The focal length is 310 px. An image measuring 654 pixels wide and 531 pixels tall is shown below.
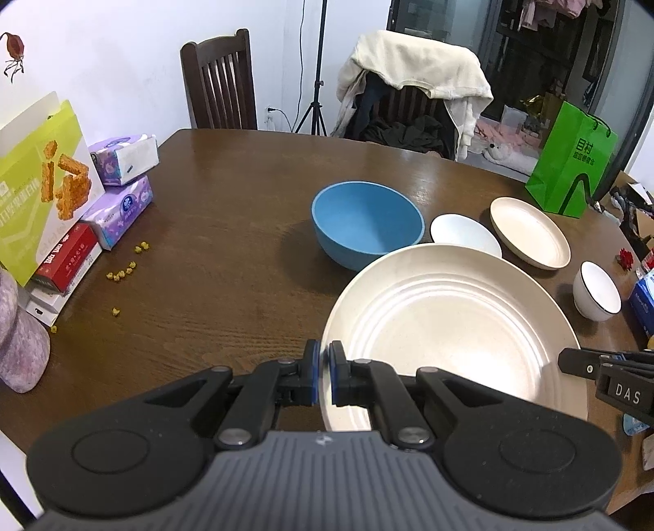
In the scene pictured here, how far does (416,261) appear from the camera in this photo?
20.7 centimetres

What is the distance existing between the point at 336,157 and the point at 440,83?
88.3 centimetres

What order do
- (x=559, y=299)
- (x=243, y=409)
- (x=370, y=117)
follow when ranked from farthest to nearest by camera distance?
(x=370, y=117) > (x=559, y=299) > (x=243, y=409)

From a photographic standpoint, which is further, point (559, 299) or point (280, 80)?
point (280, 80)

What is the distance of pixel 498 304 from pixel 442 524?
0.21 metres

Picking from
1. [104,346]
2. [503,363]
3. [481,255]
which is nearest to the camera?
[503,363]

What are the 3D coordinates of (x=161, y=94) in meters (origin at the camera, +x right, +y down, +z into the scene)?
(-0.400, -0.434, 0.573)

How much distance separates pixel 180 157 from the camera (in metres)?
0.59

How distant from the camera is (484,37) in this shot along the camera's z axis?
1311 mm

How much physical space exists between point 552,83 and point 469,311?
169.15 inches

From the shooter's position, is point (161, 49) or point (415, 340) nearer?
point (415, 340)

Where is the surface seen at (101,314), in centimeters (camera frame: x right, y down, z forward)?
(-30.2, 5.6, 33.0)

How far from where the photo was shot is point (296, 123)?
168.5cm

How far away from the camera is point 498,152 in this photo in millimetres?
2345

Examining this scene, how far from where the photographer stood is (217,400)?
0.255 feet

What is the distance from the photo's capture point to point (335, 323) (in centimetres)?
16.8

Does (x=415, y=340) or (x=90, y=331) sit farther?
(x=90, y=331)

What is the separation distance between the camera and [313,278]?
0.40 metres

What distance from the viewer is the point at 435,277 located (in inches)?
8.41

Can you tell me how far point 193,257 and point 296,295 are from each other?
163 millimetres

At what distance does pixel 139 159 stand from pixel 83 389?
352 mm

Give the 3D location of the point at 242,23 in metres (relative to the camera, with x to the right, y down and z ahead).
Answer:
(-0.318, -0.953, 0.849)
